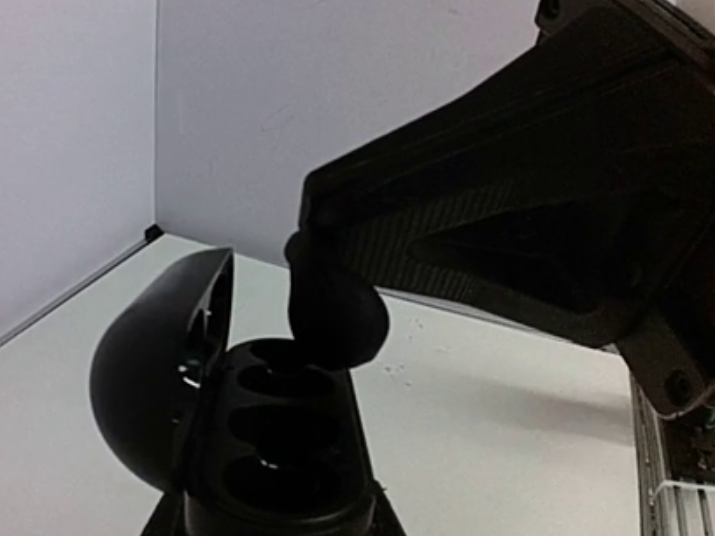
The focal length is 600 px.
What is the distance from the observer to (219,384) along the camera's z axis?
96 mm

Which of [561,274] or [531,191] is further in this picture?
[561,274]

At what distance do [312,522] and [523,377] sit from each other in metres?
0.666

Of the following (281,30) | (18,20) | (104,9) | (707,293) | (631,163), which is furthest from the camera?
(281,30)

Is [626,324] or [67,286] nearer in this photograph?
[626,324]

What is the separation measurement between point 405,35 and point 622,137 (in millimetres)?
666

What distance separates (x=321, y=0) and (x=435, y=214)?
70.1 centimetres

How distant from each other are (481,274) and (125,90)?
0.775 meters

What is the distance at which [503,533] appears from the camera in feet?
1.601

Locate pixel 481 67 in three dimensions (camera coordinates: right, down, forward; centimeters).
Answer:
(15.7, -24.2, 70.0)

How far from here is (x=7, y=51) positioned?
0.530m

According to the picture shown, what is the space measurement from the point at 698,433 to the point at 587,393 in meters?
0.145

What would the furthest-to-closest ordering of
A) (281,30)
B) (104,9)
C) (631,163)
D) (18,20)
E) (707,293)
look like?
(281,30) > (104,9) > (18,20) > (707,293) > (631,163)

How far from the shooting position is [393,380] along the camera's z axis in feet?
2.179

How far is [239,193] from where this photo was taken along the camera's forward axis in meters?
0.873

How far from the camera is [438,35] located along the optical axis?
696 mm

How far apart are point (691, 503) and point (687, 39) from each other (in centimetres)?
55.7

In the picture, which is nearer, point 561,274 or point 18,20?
point 561,274

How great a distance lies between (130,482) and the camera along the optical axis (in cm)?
47.9

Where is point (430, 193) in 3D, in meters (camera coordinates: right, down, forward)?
(0.012, -0.012, 0.099)

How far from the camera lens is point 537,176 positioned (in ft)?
0.321

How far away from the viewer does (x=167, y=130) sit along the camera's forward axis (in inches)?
33.90

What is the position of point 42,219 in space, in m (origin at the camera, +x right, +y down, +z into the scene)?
(-0.389, -0.055, 0.668)
